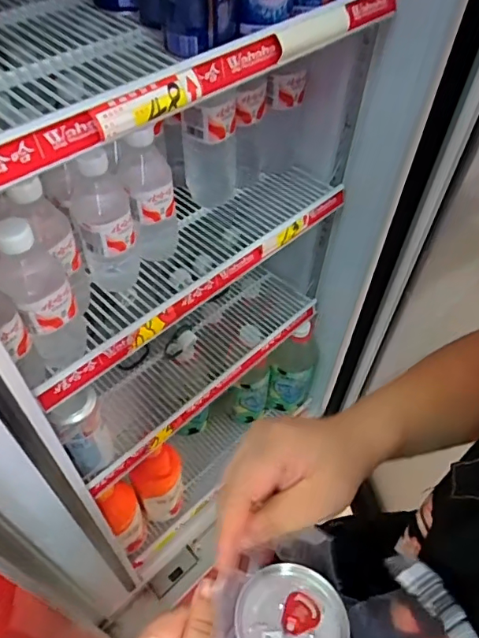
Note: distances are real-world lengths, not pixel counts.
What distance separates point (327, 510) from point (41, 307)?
0.31 metres

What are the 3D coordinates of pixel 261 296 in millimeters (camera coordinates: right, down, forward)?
(41, -42, 934)

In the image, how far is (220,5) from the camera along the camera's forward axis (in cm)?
40.9

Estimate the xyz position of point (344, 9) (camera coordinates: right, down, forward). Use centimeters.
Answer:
(10.1, -29.7, 47.9)

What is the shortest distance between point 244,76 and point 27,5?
0.26m

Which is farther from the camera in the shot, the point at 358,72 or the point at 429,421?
the point at 358,72

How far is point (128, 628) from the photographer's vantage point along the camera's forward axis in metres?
0.92

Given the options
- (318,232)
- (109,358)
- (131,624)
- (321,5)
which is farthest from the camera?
(131,624)

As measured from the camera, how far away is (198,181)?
0.68 metres

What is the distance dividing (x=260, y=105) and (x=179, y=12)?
0.24m

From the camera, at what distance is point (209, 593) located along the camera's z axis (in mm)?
281

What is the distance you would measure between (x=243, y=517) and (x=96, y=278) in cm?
40.8

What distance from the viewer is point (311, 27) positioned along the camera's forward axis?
0.46 m

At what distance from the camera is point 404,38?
579 millimetres

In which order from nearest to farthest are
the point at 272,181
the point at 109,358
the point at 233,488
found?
the point at 233,488
the point at 109,358
the point at 272,181

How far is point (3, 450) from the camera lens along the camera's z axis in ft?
1.39

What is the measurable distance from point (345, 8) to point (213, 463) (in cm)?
83.1

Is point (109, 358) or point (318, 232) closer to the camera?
point (109, 358)

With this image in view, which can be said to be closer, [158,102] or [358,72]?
[158,102]

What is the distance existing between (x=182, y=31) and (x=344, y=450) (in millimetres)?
360

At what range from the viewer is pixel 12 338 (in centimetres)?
44.7

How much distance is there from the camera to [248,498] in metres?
0.27

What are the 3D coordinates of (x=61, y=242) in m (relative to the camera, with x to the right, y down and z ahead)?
(-0.181, -0.078, 0.510)
